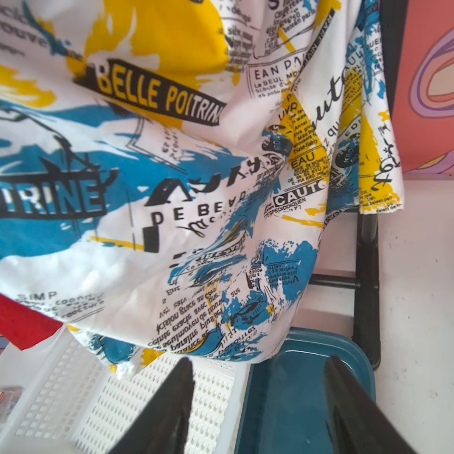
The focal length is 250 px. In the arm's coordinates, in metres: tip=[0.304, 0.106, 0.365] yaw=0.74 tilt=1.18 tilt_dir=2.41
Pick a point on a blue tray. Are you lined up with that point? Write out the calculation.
Blue tray: pixel (285, 415)
Spot straight below the gripper: (321, 436)
Error right in the image ≈ -0.050 m
Error up in the image ≈ 0.024 m
Image right, in the arm's axes = (cos(yaw), sin(yaw)) = (cos(0.74), sin(0.74)) = (0.738, 0.674)
Image up, in the arm's axes = (-sin(yaw), cos(yaw)) = (-0.674, 0.738)
Move = error right × image right + error up × image up = -0.050 × (0.738, 0.674) + 0.024 × (-0.674, 0.738) = (-0.053, -0.016) m
Goal = tip + move = (0.304, 0.106) + (-0.053, -0.016) = (0.251, 0.090) m
Distance to move = √((-0.053)² + (-0.016)²) = 0.055 m
Lined up (within 0.02 m)? 0.055 ≥ 0.02, so no
